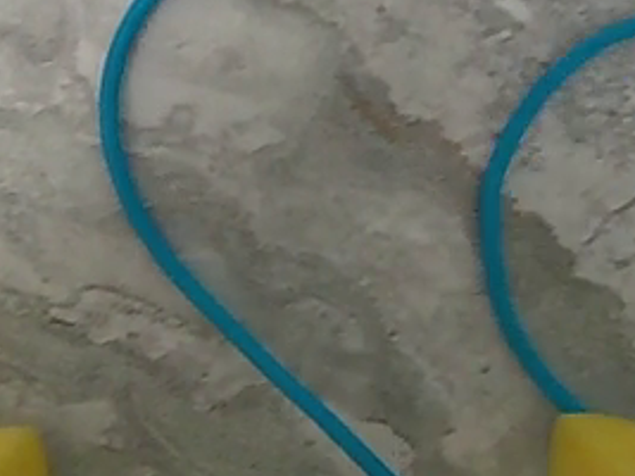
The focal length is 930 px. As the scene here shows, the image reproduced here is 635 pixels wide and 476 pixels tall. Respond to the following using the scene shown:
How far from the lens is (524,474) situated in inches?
3.91

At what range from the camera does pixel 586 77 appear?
90 millimetres

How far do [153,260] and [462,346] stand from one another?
0.032m

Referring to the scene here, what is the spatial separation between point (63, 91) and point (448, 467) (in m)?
0.054

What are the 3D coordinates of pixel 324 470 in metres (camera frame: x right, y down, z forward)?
(0.001, 0.023, 0.098)

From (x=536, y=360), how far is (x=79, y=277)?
0.152 feet

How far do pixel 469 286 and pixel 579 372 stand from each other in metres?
0.014

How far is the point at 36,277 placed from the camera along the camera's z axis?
0.092m

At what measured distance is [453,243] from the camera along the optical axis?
0.305 ft

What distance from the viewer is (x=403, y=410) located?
0.318ft

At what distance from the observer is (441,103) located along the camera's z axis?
3.52 inches

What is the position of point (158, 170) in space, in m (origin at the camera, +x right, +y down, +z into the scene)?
(-0.015, -0.007, 0.090)

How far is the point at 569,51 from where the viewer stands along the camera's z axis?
8.9cm

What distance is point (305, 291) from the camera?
3.68 inches

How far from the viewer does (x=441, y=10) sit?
0.087 metres

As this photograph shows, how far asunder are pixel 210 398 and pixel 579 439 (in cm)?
3.5

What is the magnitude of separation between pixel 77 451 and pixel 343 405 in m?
0.027

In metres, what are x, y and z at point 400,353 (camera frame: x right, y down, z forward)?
(0.008, 0.011, 0.095)
